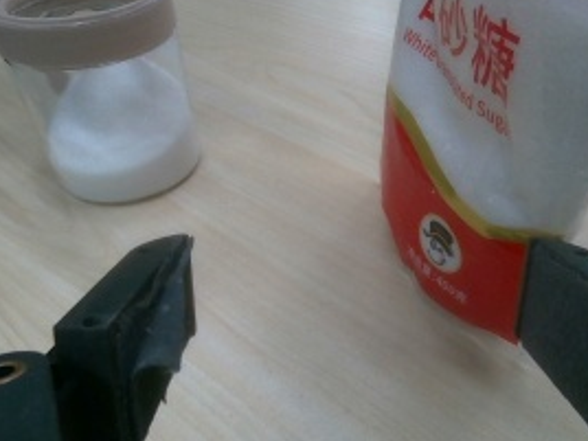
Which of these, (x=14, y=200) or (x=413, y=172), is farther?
(x=14, y=200)

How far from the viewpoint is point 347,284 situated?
0.681 feet

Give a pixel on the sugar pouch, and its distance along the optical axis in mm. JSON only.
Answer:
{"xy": [538, 132], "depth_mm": 121}

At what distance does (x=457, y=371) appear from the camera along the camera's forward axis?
0.573 ft

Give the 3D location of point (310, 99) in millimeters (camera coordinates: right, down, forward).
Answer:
(12, -82, 326)

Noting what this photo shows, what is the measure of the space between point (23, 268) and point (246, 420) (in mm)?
132

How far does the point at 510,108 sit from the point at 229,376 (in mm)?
131

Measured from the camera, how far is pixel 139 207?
0.250 meters

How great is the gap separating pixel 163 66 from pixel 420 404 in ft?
0.595

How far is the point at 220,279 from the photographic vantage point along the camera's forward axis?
0.698 feet

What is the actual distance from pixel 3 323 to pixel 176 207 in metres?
0.092

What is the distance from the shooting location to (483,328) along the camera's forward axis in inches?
6.93

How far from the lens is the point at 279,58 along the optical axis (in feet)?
1.231

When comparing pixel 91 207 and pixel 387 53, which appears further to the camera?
pixel 387 53

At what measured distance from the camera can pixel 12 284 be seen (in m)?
0.216

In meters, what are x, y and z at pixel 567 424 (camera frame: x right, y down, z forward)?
(0.094, 0.070, 0.158)

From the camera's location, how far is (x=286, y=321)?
195mm
